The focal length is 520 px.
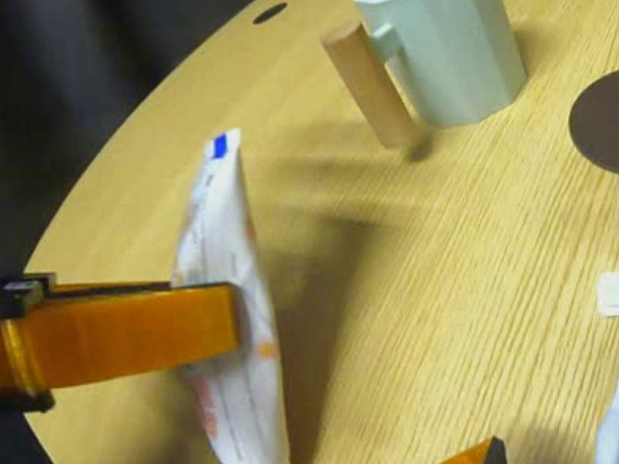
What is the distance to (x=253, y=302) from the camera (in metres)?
0.19

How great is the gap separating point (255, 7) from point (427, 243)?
0.65 m

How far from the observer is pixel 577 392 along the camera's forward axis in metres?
0.15

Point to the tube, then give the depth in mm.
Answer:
(243, 403), 192 mm

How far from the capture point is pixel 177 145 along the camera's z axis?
0.50 metres

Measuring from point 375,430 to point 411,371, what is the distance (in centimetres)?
3.2

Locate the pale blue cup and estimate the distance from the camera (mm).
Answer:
(442, 35), 229 mm

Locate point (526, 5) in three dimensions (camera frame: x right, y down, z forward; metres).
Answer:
(0.145, -0.198, 0.325)

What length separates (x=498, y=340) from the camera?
0.596 ft

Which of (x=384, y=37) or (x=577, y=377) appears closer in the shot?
(x=577, y=377)

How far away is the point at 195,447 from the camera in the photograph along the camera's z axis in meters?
0.26

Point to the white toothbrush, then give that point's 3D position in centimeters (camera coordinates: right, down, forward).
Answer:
[610,437], at (8.9, 7.9, 13.1)

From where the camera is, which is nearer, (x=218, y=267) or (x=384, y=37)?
(x=218, y=267)

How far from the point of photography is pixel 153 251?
0.39 metres

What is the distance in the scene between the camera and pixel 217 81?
1.835 feet

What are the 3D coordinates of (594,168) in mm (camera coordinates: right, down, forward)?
(127, -34, 200)

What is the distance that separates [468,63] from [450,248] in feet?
0.36

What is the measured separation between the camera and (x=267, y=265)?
295mm

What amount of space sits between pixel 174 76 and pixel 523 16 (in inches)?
20.80

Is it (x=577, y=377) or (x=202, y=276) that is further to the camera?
(x=202, y=276)
